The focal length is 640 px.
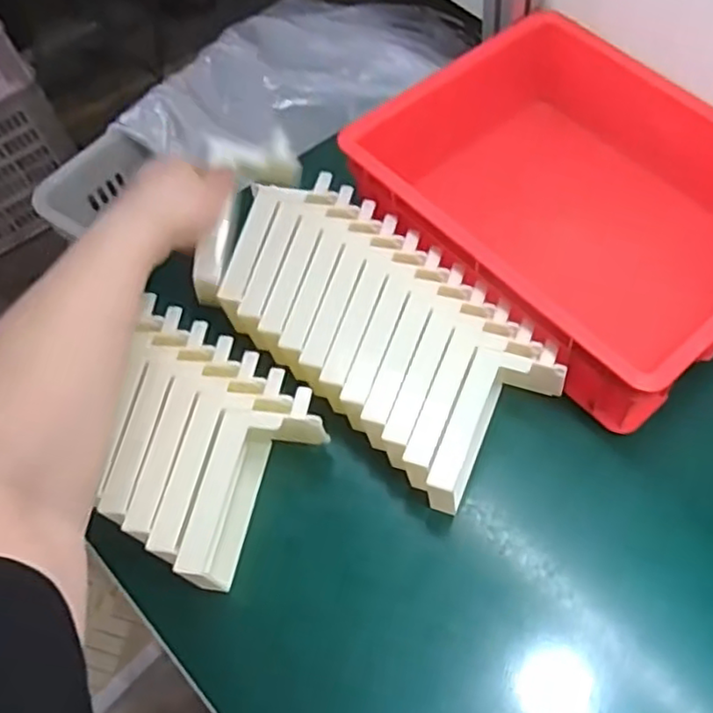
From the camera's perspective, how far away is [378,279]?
53.3cm

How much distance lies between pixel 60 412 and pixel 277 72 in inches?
31.01

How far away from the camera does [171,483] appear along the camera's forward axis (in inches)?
18.15

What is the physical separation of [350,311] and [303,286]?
0.046 meters

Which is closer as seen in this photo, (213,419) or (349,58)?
(213,419)

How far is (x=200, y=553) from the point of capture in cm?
44.1

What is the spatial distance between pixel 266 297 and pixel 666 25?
0.410 m

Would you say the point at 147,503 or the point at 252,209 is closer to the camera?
the point at 147,503

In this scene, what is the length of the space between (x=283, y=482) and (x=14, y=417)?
0.202 metres

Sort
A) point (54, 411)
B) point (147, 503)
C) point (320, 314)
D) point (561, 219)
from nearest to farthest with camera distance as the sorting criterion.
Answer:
point (54, 411), point (147, 503), point (320, 314), point (561, 219)

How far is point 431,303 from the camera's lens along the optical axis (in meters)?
0.513

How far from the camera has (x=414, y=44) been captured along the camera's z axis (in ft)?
3.259

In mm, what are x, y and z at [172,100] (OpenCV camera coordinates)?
(-234, -334, 992)

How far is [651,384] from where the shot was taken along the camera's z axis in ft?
1.357

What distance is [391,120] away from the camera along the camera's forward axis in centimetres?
59.2

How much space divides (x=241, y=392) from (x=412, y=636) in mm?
216

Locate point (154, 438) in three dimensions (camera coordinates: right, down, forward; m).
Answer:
(-0.137, 0.063, 0.480)

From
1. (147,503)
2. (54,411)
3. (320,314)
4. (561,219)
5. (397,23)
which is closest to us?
(54,411)

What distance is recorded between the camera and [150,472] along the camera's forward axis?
0.467 m

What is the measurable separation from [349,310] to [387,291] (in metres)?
0.033

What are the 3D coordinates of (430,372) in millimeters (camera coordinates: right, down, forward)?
(59, 16, 482)

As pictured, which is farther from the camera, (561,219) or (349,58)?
(349,58)

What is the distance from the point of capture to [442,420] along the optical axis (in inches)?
18.03
